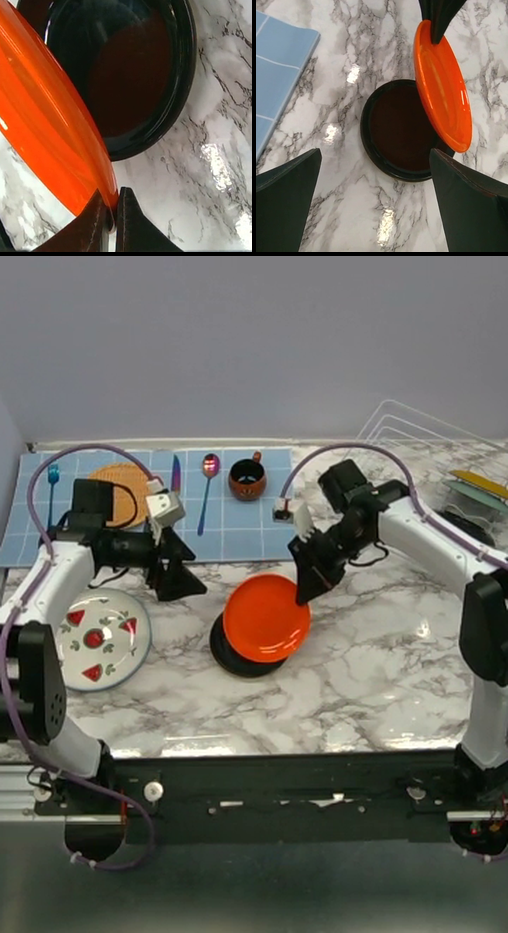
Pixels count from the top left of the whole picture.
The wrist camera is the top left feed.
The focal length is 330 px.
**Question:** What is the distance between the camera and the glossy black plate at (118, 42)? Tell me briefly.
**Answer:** The glossy black plate at (118, 42) sits about 23.3 cm away.

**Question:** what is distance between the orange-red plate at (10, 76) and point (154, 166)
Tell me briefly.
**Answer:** Approximately 12.5 cm.

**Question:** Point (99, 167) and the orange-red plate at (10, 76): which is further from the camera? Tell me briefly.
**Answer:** The orange-red plate at (10, 76), by depth.

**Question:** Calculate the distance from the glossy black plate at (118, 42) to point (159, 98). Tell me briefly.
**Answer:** It comes to 5.5 cm.

